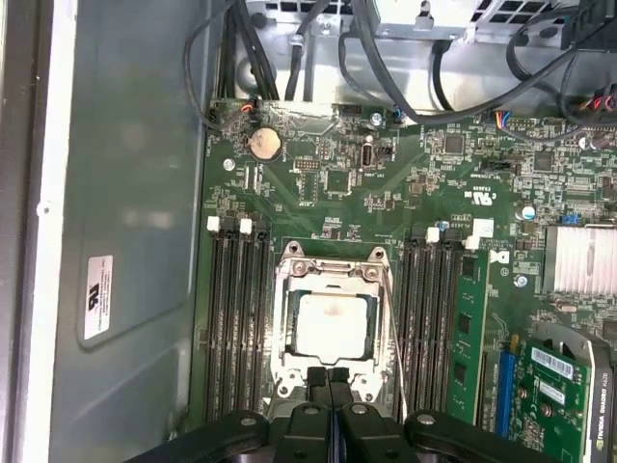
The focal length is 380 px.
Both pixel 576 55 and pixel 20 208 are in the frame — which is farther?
pixel 576 55

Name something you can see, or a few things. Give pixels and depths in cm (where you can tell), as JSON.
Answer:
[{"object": "thin silvery square-framed cpu cover", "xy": [284, 329], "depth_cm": 24.4}, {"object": "thin silvery wire lever", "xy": [393, 329]}]

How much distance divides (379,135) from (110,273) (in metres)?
0.178

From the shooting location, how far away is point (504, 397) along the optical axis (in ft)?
0.786

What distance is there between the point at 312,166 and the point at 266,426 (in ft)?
0.573

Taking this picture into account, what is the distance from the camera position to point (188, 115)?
0.735 feet

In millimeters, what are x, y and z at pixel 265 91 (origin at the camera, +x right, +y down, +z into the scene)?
(-28, -99, 261)

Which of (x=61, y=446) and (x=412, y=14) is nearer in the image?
(x=61, y=446)

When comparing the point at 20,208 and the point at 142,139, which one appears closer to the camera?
the point at 20,208

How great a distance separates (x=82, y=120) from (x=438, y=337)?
8.81 inches

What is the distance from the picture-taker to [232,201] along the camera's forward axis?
0.252 m

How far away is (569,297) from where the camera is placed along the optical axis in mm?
244

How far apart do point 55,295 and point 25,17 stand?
0.251 feet

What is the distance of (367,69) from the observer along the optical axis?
264 mm

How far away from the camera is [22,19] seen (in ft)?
0.339

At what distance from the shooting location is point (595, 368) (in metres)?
0.178

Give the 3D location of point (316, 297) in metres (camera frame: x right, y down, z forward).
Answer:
(0.007, 0.039, 0.242)

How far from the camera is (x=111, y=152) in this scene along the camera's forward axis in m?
0.142
